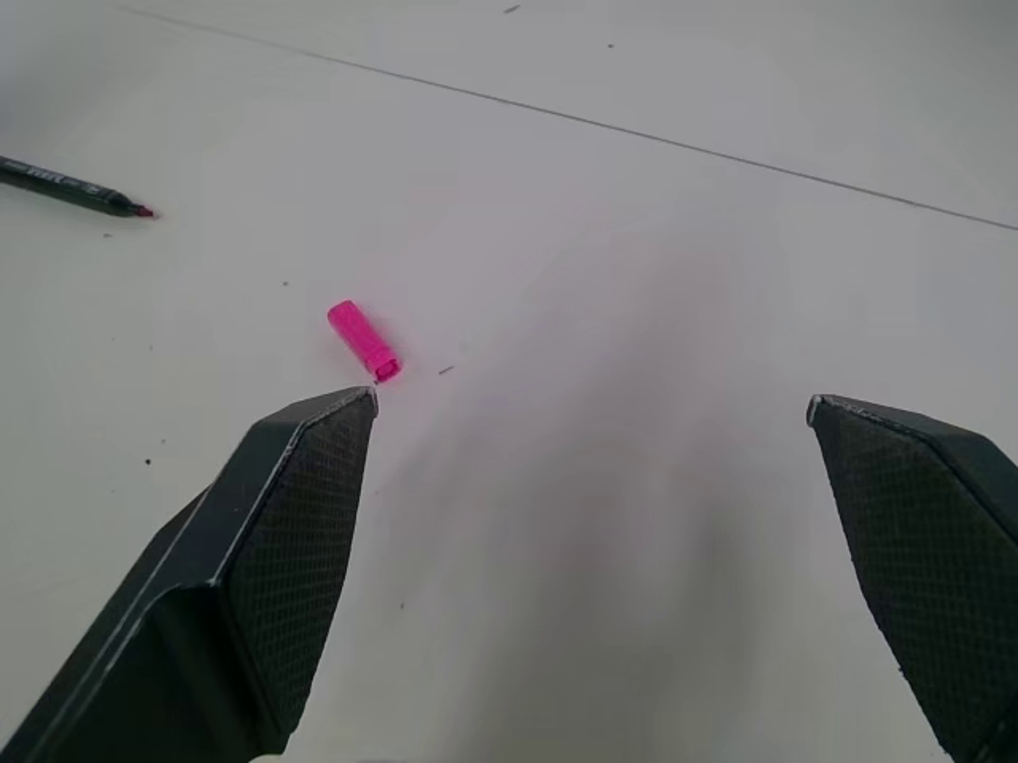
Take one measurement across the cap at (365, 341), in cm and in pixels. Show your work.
True size ~ 3.0 cm
Edge pixels: (336, 303), (392, 376)
Size in the image = sqrt((392 - 336)**2 + (376 - 303)**2) = 92 px
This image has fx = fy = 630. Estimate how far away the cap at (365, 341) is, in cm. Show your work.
Depth = focal length * true size / size in the image = 630 * 3.0 / 92 = 20.5 cm
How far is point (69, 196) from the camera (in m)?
0.240
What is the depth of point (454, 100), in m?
0.272
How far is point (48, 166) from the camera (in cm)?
25.3
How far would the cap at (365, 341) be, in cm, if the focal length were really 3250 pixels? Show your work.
Depth = focal length * true size / size in the image = 3250 * 3.0 / 92 = 106.0 cm
